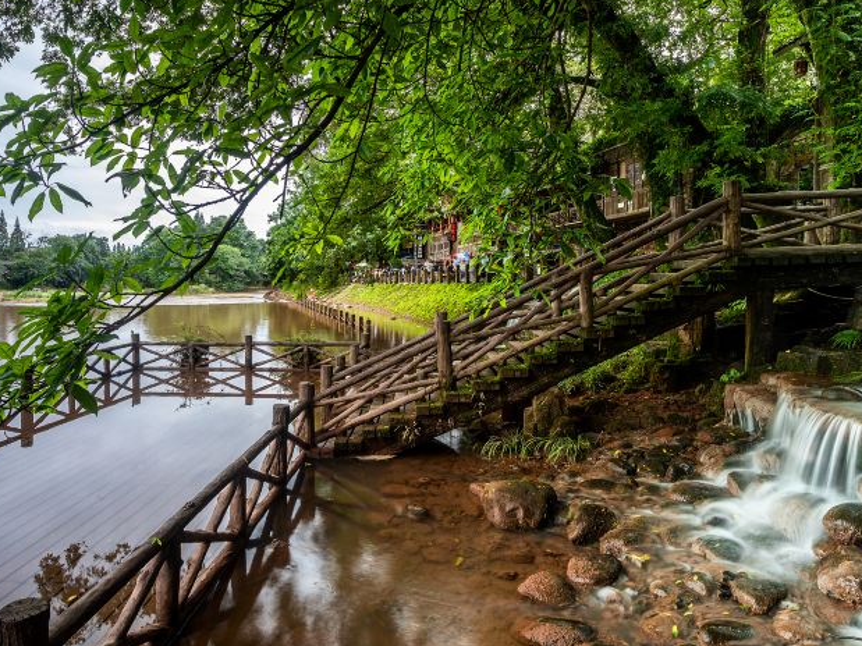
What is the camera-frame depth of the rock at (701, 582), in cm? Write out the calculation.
Opposite edges: (683, 584), (718, 584)
Actual size parallel to the image plane ~ 31.0 cm
Apparent size = 718 - 683 = 35 px
Focal length ~ 540 px
Distance from the camera = focal length * actual size / apparent size = 540 * 31.0 / 35 = 478.3 cm
